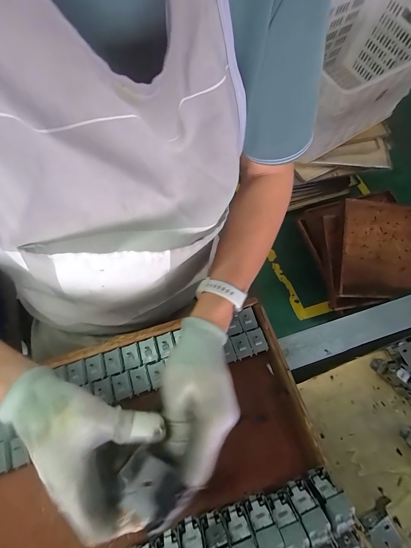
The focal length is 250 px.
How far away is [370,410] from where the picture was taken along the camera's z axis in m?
0.365

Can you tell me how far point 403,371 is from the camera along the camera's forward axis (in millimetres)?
359

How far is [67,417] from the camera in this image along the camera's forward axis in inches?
8.02

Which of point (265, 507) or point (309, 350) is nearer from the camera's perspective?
point (265, 507)

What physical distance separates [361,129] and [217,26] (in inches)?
39.82

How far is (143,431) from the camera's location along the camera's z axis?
21.9 centimetres

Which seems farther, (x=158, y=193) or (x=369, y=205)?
(x=369, y=205)

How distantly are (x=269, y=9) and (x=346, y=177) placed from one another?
4.292 feet

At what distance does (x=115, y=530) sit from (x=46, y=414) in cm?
10.9

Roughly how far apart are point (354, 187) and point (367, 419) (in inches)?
56.05

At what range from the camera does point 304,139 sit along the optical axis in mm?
283

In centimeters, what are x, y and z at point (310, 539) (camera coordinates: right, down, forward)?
(9.7, 24.5, 23.4)

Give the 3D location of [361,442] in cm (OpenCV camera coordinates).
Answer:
(21.1, 22.9, 34.4)

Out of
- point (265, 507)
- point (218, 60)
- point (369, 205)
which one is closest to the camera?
point (218, 60)

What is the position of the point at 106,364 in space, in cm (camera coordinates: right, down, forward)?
(-13.0, 11.9, 33.1)

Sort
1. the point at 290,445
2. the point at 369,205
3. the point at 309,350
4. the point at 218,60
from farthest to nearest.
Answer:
the point at 369,205 > the point at 309,350 > the point at 290,445 > the point at 218,60

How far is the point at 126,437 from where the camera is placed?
0.215 metres

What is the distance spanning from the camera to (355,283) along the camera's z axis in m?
1.043

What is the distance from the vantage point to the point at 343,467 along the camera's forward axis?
0.332m

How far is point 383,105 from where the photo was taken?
88.6 cm

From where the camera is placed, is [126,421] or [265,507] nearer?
[126,421]

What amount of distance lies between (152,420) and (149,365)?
109mm

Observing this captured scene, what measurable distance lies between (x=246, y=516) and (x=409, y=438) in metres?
0.251
